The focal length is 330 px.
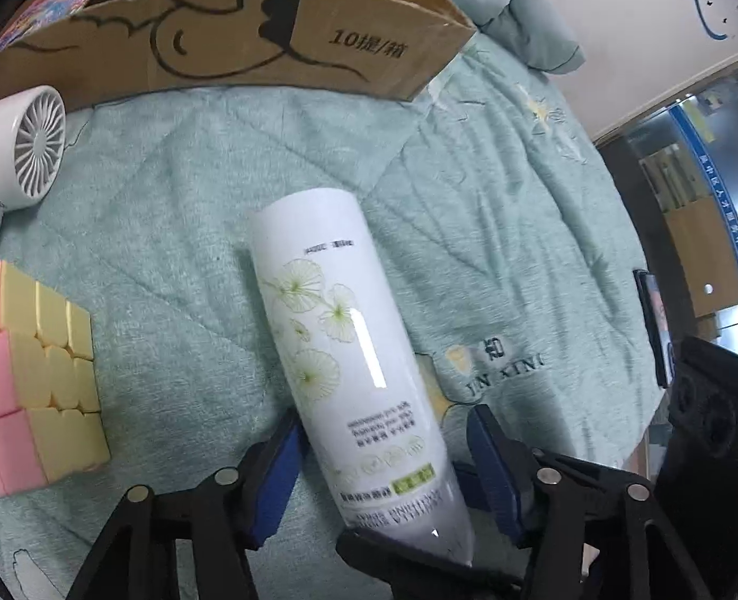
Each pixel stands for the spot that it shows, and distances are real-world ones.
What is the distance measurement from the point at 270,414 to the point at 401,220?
0.119 meters

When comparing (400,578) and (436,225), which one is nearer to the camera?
(400,578)

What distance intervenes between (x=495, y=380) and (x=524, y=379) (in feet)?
0.060

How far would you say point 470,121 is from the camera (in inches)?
9.43

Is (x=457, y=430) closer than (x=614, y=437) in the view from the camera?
Yes

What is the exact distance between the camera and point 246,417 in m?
0.114

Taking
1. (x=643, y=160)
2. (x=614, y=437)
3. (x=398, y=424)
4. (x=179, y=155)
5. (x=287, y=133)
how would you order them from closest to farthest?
1. (x=398, y=424)
2. (x=179, y=155)
3. (x=287, y=133)
4. (x=614, y=437)
5. (x=643, y=160)

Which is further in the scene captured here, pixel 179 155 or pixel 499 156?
pixel 499 156

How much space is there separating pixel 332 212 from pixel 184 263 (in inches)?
2.70

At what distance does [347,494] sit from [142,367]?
9.1 cm

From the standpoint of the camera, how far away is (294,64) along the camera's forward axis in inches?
6.16

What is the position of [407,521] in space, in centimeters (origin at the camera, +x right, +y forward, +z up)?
(1.1, 8.5, -7.0)

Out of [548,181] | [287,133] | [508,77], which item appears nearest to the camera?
[287,133]

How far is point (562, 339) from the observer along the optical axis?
0.207 meters

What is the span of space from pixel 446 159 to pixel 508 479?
8.01 inches

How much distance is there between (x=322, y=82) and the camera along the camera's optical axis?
178mm

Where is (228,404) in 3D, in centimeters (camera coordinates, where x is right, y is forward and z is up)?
(-5.5, 11.3, -3.9)

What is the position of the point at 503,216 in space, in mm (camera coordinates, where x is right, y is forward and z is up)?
(96, 216, 62)

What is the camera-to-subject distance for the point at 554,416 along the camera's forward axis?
147mm

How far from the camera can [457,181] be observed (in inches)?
8.13

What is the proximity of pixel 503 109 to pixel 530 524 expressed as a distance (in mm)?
344

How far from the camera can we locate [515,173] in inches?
9.57

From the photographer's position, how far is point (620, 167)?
1.787 meters
